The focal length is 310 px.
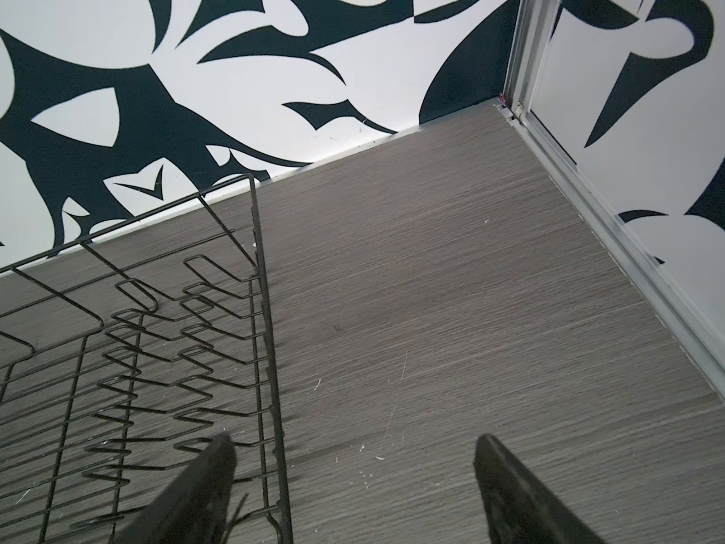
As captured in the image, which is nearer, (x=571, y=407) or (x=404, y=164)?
(x=571, y=407)

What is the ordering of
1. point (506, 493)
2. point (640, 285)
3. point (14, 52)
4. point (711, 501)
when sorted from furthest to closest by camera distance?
point (14, 52), point (640, 285), point (711, 501), point (506, 493)

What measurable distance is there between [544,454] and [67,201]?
704 millimetres

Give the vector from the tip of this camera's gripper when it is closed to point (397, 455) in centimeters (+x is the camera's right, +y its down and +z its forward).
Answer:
(3.4, 10.5, 18.1)

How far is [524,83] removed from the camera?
1.540ft

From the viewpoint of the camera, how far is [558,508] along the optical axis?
0.06 metres

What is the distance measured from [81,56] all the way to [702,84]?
0.63m

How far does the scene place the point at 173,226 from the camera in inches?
18.98

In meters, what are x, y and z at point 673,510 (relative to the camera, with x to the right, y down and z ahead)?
(0.228, 0.163, 0.226)

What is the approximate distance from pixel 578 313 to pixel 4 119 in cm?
70.5

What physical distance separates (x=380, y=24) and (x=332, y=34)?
6.3cm

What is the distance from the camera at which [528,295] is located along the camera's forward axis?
322 millimetres

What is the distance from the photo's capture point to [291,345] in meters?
0.35

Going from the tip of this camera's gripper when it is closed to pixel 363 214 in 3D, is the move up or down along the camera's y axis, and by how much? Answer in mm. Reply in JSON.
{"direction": "up", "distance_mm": 125}

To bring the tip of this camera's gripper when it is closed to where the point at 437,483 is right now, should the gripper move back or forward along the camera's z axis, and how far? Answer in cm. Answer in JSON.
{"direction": "forward", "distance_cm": 16.5}

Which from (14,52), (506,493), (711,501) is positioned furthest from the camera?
(14,52)

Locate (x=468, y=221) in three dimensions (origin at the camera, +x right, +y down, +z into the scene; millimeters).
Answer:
(131, -58, 381)

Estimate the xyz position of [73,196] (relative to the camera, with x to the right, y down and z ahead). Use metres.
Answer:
(-0.457, -0.112, 0.470)

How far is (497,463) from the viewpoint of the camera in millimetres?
78

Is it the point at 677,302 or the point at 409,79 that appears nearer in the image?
the point at 677,302

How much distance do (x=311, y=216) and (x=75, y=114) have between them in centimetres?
32.5

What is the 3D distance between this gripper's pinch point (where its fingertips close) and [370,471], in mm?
214

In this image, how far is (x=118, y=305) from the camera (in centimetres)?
42.5

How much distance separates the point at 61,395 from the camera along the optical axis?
37.1 cm

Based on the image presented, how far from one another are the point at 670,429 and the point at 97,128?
697 mm

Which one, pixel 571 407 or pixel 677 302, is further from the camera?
pixel 677 302

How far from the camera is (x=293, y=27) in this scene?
375 mm
